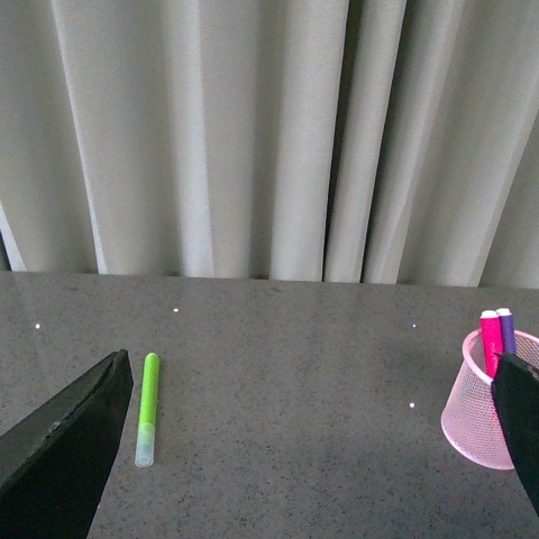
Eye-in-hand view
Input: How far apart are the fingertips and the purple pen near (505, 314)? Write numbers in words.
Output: thirty-three centimetres
